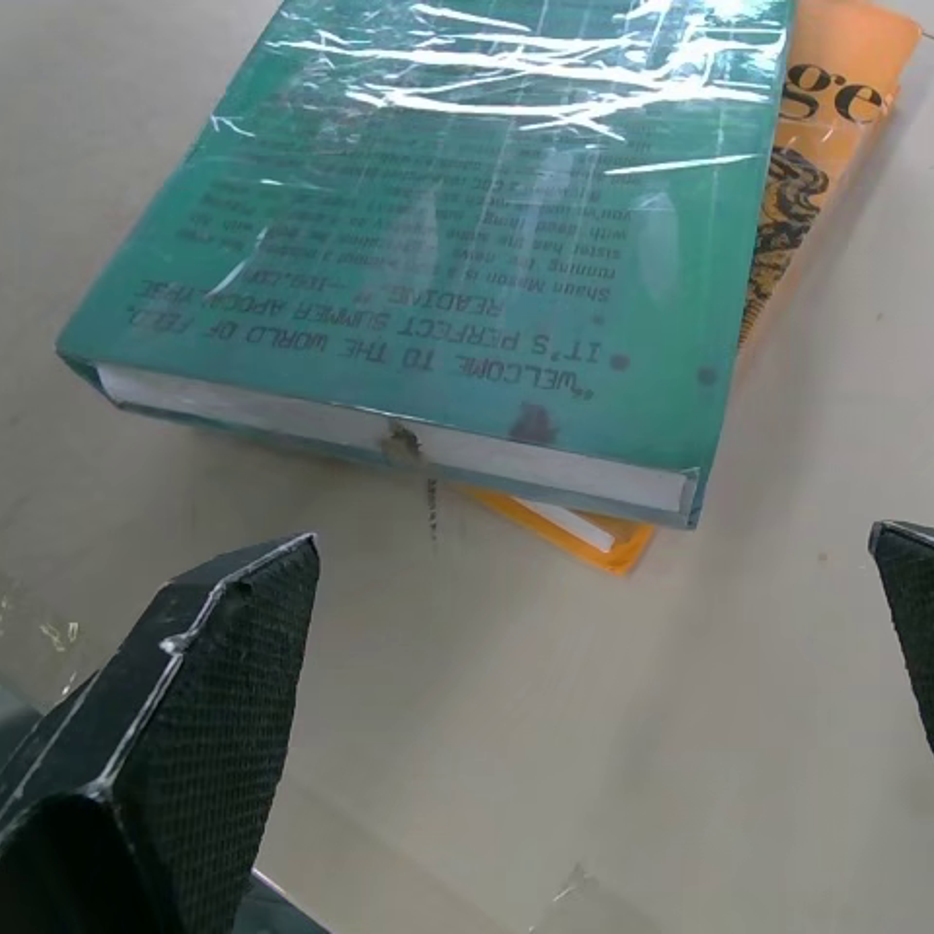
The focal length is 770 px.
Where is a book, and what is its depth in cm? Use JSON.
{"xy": [444, 248], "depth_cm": 16.9}
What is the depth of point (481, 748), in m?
0.16
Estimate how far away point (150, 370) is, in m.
0.16
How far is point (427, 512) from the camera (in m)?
0.18
